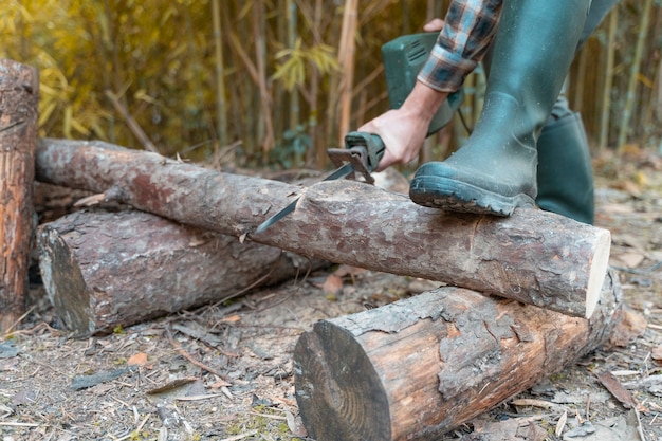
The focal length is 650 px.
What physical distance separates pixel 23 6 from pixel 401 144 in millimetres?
1760

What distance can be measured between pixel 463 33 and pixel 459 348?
2.79 ft

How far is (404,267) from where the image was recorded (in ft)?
4.34

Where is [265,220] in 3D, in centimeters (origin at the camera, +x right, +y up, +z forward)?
(-15, 0, 153)

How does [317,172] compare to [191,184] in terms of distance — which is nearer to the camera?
[191,184]

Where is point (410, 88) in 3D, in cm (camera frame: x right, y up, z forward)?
(22, 37, 179)

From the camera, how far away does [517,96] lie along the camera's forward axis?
4.30 feet

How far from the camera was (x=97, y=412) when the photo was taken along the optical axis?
4.35ft

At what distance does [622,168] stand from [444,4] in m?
1.59

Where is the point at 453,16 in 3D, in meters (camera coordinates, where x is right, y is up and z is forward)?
(0.30, 0.50, 1.58)

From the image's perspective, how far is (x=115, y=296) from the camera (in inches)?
64.1

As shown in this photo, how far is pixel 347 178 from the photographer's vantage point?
1.59 meters

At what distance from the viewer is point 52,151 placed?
2102 mm

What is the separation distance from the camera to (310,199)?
1.45 meters

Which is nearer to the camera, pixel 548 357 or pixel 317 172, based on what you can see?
pixel 548 357

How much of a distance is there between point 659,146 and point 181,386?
4.31 metres

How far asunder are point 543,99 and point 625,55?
142 inches

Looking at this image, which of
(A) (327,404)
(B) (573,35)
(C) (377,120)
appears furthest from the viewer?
(C) (377,120)

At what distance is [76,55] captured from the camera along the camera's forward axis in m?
3.23

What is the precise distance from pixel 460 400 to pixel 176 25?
2.75m

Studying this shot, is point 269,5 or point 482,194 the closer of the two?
point 482,194

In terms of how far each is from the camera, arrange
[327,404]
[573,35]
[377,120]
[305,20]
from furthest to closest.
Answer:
[305,20] → [377,120] → [573,35] → [327,404]

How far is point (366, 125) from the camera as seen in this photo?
5.46 ft
